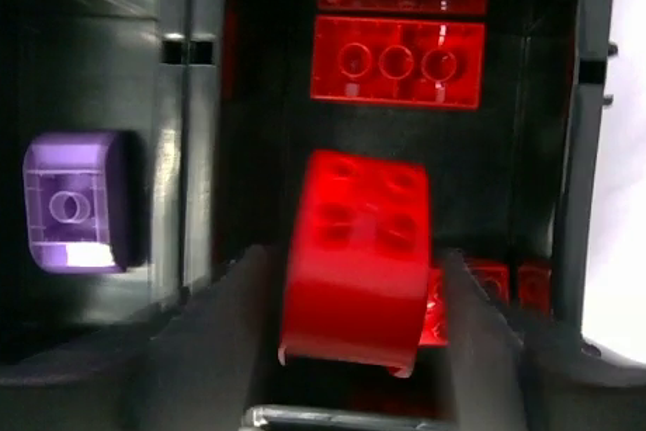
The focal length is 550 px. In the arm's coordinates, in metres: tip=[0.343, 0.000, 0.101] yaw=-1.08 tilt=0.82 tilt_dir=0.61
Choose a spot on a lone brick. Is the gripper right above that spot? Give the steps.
Lone brick: at (79, 204)
Spot straight below the gripper: (352, 262)
Error right in the picture: about -0.125 m
Error up in the picture: about 0.009 m
Picture right, in the arm's axes = (cos(yaw), sin(yaw)) = (cos(-1.08), sin(-1.08)) = (0.471, -0.882)
Picture up, in the arm's axes = (-sin(yaw), cos(yaw)) = (0.882, 0.471)
Move = error right * picture right + error up * picture up = -0.125 * (0.471, -0.882) + 0.009 * (0.882, 0.471) = (-0.051, 0.114) m
Target = tip + move = (0.343, 0.000) + (-0.051, 0.114) = (0.292, 0.114) m
Distance to move = sqrt((-0.051)^2 + 0.114^2) = 0.125 m
Lined up (within 0.02 m)? 0.125 >= 0.02, so no
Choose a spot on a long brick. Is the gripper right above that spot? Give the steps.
Long brick: at (399, 59)
Spot straight below the gripper: (352, 262)
Error right in the picture: about 0.007 m
Error up in the picture: about 0.064 m
Picture right, in the arm's axes = (cos(yaw), sin(yaw)) = (cos(-1.08), sin(-1.08)) = (0.471, -0.882)
Picture up, in the arm's axes = (-sin(yaw), cos(yaw)) = (0.882, 0.471)
Move = error right * picture right + error up * picture up = 0.007 * (0.471, -0.882) + 0.064 * (0.882, 0.471) = (0.060, 0.024) m
Target = tip + move = (0.343, 0.000) + (0.060, 0.024) = (0.403, 0.024) m
Distance to move = sqrt(0.060^2 + 0.024^2) = 0.065 m
Lined up (within 0.02 m)? 0.065 >= 0.02, so no
